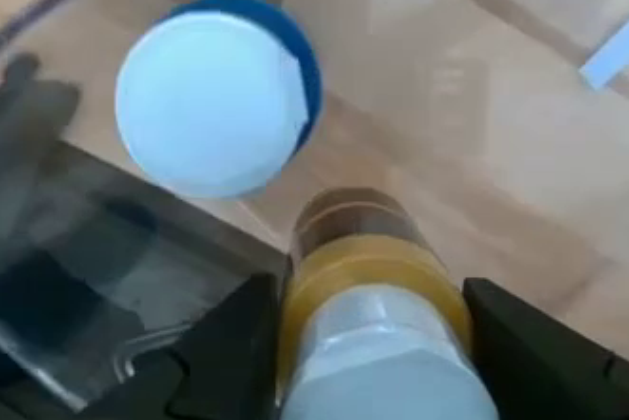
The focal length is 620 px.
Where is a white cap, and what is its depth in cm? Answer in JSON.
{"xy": [211, 101], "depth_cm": 8.5}
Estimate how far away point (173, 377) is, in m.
0.068
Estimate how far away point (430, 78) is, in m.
0.187
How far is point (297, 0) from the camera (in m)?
0.180
